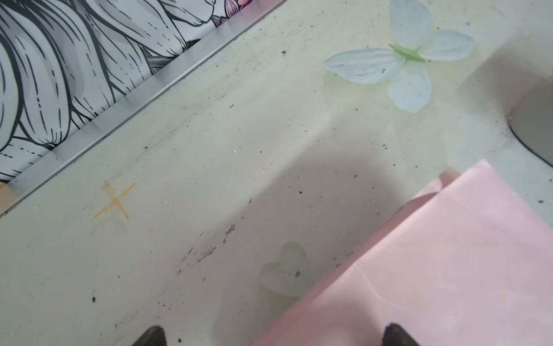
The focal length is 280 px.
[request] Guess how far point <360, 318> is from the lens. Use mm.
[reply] I'd say 89 millimeters.
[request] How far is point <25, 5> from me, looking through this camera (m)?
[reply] I'd say 0.177 meters.
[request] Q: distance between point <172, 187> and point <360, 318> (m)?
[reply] It comes to 0.162 meters.
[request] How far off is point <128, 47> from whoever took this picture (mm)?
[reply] That's 239 millimeters.
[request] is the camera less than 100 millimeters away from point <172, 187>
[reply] Nope.
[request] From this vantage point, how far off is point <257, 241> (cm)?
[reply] 18.8 centimeters, roughly.
